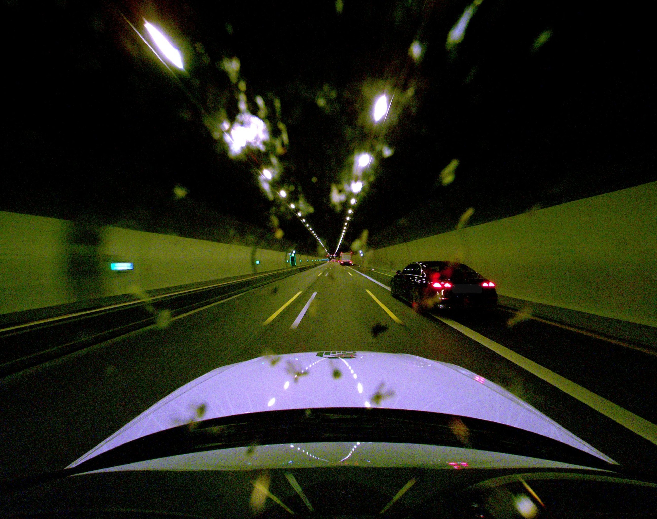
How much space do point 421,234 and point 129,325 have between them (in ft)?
56.5

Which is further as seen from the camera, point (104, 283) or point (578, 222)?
point (104, 283)

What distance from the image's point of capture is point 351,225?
1577 inches

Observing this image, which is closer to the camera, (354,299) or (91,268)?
(354,299)

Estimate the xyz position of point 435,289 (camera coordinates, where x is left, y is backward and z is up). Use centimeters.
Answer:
(-240, -577, -72)

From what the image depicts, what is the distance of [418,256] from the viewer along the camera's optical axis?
2011 cm

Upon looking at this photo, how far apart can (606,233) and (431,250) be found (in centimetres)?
1128

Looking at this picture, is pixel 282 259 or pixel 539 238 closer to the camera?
pixel 539 238

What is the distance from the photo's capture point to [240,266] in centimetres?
2563

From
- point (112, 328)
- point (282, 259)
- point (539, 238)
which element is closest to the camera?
point (112, 328)

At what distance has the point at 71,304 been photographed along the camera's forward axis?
790cm

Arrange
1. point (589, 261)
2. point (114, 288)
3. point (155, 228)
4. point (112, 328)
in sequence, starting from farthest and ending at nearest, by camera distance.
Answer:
point (155, 228) → point (114, 288) → point (589, 261) → point (112, 328)

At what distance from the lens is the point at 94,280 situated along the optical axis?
10.1m

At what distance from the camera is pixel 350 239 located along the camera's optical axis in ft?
197

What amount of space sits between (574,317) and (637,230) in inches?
89.9

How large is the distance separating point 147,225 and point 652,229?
1807 centimetres

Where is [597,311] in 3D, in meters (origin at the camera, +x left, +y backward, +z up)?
(-6.61, -6.16, -1.31)

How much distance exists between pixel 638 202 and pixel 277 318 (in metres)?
8.56

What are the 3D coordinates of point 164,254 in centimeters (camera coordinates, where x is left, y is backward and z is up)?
(988, -1438, 20)

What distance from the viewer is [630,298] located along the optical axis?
5530 millimetres

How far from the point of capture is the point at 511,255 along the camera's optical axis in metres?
9.41

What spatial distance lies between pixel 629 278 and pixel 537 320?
2.10m

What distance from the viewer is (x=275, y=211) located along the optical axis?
26.7 metres
